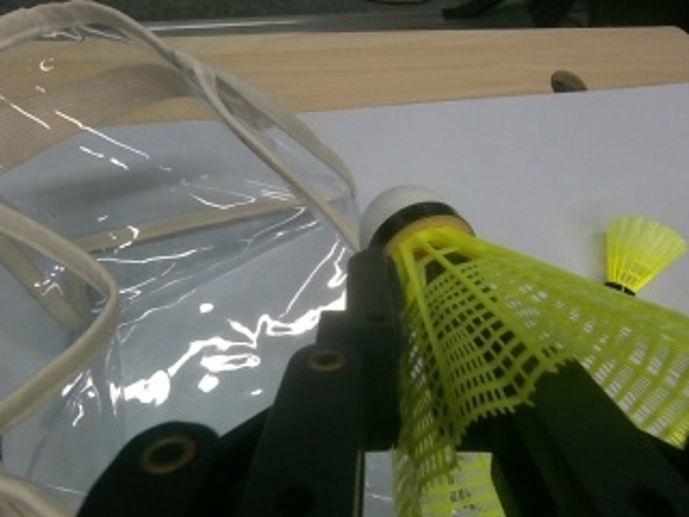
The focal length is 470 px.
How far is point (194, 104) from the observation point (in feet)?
1.209

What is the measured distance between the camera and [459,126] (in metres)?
0.429

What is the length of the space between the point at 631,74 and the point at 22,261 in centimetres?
64.9

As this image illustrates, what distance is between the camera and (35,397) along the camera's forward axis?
14.4 centimetres

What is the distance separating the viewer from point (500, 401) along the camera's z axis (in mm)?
68

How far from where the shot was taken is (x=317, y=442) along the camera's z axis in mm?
58

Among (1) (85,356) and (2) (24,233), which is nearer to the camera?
(1) (85,356)

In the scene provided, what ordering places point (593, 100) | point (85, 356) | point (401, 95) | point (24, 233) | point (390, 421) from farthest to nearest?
point (593, 100) > point (401, 95) > point (24, 233) > point (85, 356) > point (390, 421)

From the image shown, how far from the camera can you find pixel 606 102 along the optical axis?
0.492 m

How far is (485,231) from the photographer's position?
39.7 cm

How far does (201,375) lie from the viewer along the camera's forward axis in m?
0.308

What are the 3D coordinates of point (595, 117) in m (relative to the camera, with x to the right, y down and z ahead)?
(0.264, -0.149, 0.479)

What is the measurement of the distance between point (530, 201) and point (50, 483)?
0.414 m

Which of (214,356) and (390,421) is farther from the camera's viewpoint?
(214,356)

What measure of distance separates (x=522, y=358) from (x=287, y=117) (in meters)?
0.209

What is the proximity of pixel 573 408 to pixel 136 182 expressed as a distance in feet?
1.099

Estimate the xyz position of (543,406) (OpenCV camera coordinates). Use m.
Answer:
(0.027, 0.020, 0.062)
